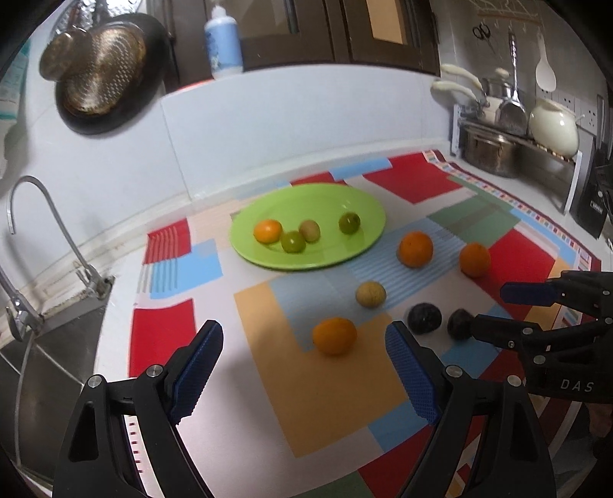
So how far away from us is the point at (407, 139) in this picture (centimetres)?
50.6
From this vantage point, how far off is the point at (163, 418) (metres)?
0.047
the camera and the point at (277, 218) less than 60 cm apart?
yes
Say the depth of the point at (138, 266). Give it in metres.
0.330
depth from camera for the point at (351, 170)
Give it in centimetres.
46.4
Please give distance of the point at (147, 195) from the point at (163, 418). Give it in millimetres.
425
